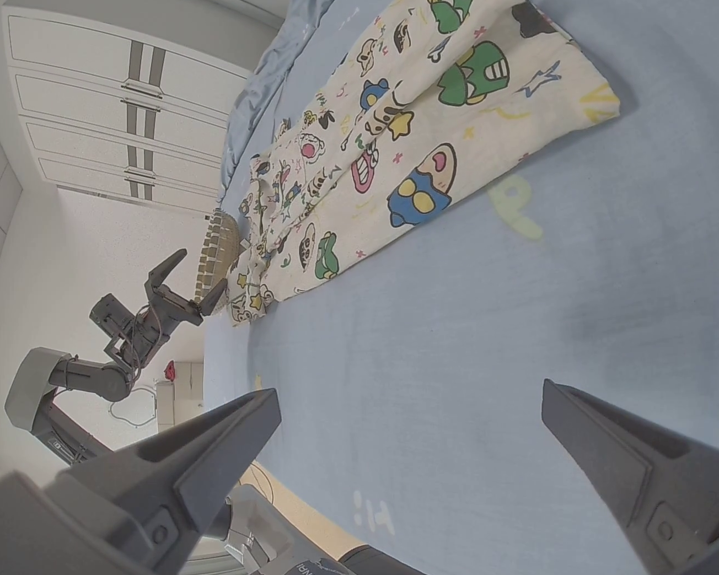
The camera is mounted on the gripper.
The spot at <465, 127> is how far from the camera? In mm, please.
132mm
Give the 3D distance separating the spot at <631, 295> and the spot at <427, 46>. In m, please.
0.217m
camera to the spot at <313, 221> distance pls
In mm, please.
307mm
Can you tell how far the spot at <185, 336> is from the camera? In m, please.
2.750m
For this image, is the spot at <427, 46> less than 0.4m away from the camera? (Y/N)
Y
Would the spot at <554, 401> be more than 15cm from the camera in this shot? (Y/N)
N
